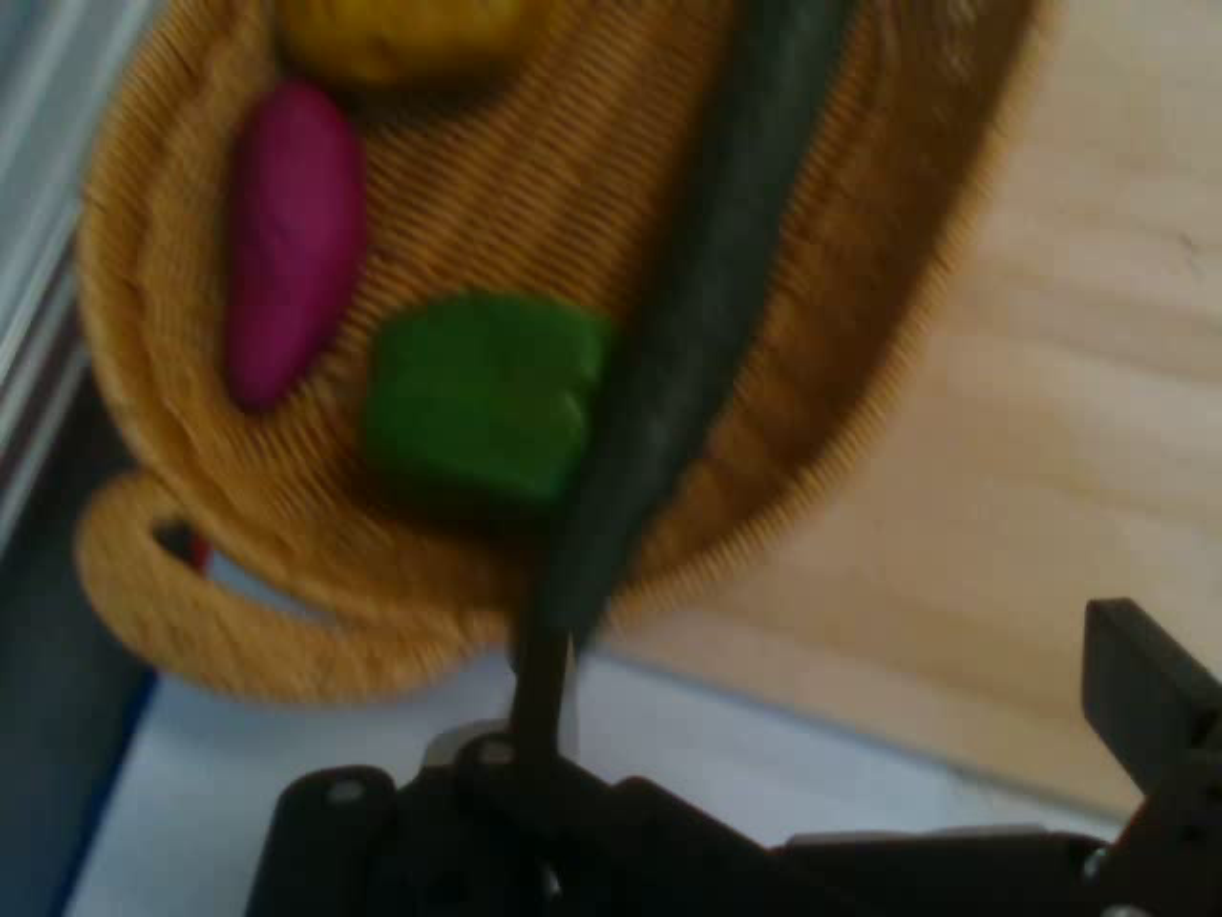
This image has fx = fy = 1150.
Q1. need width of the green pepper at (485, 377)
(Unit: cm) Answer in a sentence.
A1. A grasp on the green pepper at (485, 377) requires a jaw opening of about 7.0 centimeters.

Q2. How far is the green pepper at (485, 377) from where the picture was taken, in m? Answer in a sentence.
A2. In this image, the depth of the green pepper at (485, 377) is roughly 0.346 meters.

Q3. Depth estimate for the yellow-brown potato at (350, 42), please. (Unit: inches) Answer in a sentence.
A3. The distance from the camera to the yellow-brown potato at (350, 42) is 14.9 inches.

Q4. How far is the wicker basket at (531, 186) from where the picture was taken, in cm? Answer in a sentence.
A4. Relative to the camera, the wicker basket at (531, 186) sits at a depth of 40.2 centimeters.

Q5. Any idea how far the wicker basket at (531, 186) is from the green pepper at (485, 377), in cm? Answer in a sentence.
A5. The wicker basket at (531, 186) and the green pepper at (485, 377) are 9.1 centimeters apart.

